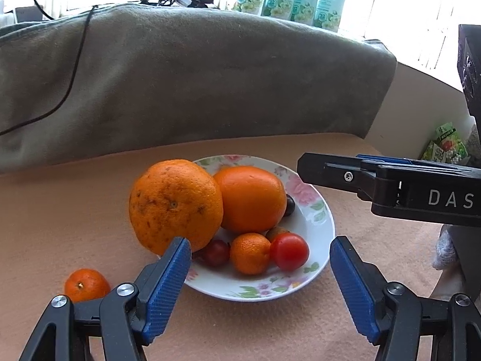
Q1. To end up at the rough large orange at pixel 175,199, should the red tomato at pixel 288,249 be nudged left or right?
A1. Left

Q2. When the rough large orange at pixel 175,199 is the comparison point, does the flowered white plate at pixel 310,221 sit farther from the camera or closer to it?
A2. Farther

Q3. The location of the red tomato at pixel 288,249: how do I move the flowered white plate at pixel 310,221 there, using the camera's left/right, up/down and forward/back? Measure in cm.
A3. 2.9 cm to the left, 1.2 cm down and 6.0 cm back

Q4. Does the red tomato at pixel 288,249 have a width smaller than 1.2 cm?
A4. No

